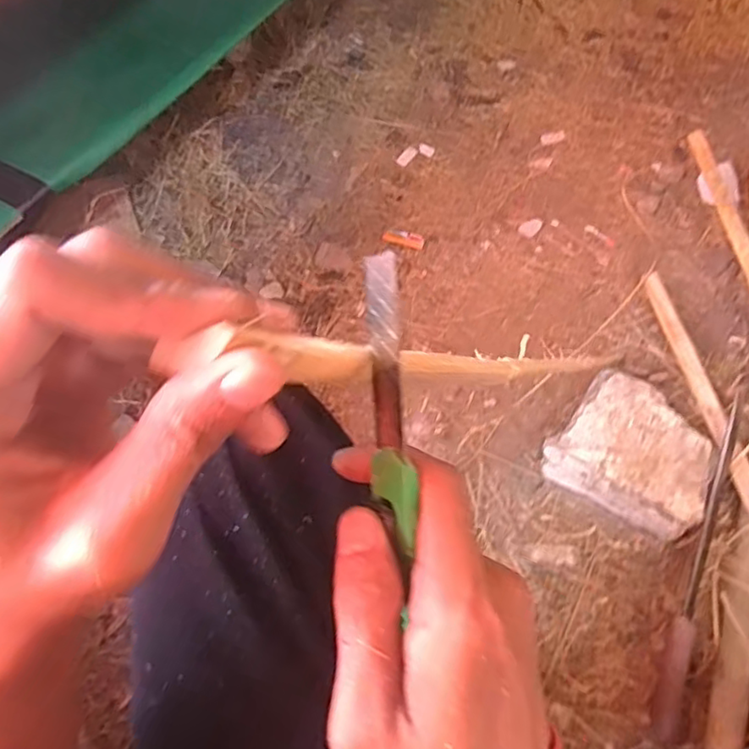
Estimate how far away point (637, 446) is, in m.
0.78
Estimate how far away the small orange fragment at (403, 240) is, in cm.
109.0
